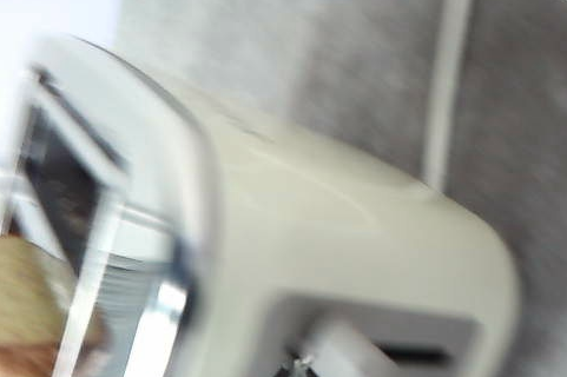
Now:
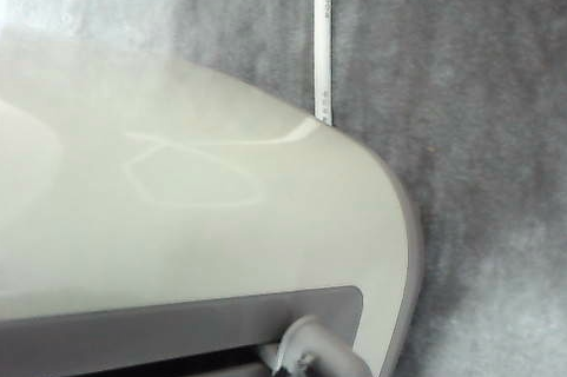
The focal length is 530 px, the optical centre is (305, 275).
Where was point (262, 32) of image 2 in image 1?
[379, 117]
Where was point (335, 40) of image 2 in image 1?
[450, 136]
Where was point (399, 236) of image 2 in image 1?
[508, 289]
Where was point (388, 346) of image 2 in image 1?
[488, 376]
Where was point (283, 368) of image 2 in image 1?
on the gripper
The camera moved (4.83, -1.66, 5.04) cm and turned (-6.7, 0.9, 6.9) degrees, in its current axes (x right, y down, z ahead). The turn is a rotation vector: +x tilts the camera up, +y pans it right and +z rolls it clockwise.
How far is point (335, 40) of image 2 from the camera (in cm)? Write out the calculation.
Match in image 1: (450, 136)
Lens distortion: small
With the camera's turn undone = (450, 136) rotated by (6.7, -0.9, -6.9) degrees = (425, 51)
Disparity in x = 425 - 335 = 90 px
Pixels from centre = 425 - 305 = 120 px
Depth = (focal length × move right - pixels from centre × move ahead) / disparity = (530 × 4.83 - 120 × 5.04) / 90 = (2559.9 - 604.8) / 90 = 1955.1 / 90 = 21.7 cm
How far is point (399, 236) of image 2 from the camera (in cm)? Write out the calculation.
Match in image 1: (508, 289)
Lens distortion: small
With the camera's turn undone = (508, 289) rotated by (6.7, -0.9, -6.9) degrees = (496, 203)
Disparity in x = 496 - 399 = 97 px
Pixels from centre = 496 - 305 = 191 px
Depth = (focal length × move right - pixels from centre × move ahead) / disparity = (530 × 4.83 - 191 × 5.04) / 97 = (2559.9 - 962.64) / 97 = 1597.26 / 97 = 16.5 cm
